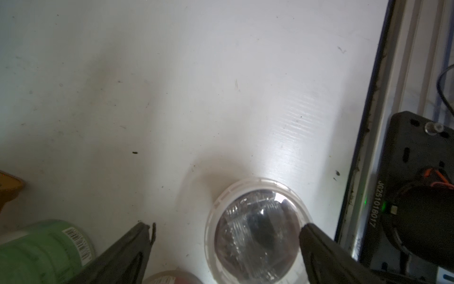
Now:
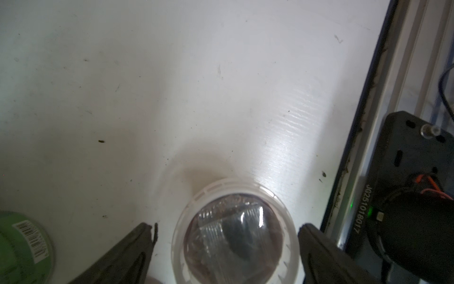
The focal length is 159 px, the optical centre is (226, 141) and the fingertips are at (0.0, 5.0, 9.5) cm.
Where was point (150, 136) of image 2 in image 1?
[178, 146]
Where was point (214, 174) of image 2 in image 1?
[234, 177]
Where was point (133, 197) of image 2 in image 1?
[164, 201]
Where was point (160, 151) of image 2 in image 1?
[187, 158]
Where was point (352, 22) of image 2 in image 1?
[353, 34]
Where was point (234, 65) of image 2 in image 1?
[249, 79]
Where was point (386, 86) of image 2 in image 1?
[389, 89]
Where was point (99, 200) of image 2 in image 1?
[134, 206]
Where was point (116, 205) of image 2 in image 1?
[149, 210]
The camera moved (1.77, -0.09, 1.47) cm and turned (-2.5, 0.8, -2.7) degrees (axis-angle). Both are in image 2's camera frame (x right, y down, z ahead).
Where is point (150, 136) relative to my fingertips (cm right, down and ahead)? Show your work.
In image 1: (178, 146)
Lens distortion: small
Without the rotation = (178, 146) rotated by (2.5, -0.8, 2.7) degrees = (176, 137)
Shift in x = 176 − 150 = 26 px
Pixels from centre = 176 − 226 = -50 px
Depth = (focal length × move right − pixels from centre × move ahead) ÷ shift = (159 × 1.77 − (-50) × 1.47) ÷ 26 = (281.43 − (-73.5)) ÷ 26 = 354.93 ÷ 26 = 13.7 cm
Right of the camera = (x − centre x) × depth ÷ focal length = (150 − 226) × 13.7 ÷ 159 = -6.5 cm
Down from the camera = (y − centre y) × depth ÷ focal length = (136 − 141) × 13.7 ÷ 159 = -0.4 cm
Offset = (right, down, depth) − fingertips = (-6.5, -0.4, 13.7) − (0.0, 5.0, 9.5) = (-6.5, -5.4, 4.2) cm
If I closed now, would that point be between the fingertips? no
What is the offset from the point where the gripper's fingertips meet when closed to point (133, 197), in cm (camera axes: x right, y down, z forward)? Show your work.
In image 1: (164, 201)
Lens distortion: small
Without the rotation = (164, 201) rotated by (2.5, -0.8, 2.7) degrees = (160, 191)
Shift in x = 160 − 133 = 27 px
Pixels from centre = 160 − 226 = -66 px
Depth = (focal length × move right − pixels from centre × move ahead) ÷ shift = (159 × 1.77 − (-66) × 1.47) ÷ 27 = (281.43 − (-97.02)) ÷ 27 = 378.45 ÷ 27 = 14.0 cm
Right of the camera ≈ -8.2 cm
Down from the camera ≈ 4.6 cm
Offset = (right, down, depth) − fingertips = (-8.2, 4.6, 14.0) − (0.0, 5.0, 9.5) = (-8.2, -0.4, 4.5) cm
If I closed now, would that point be between the fingertips? no
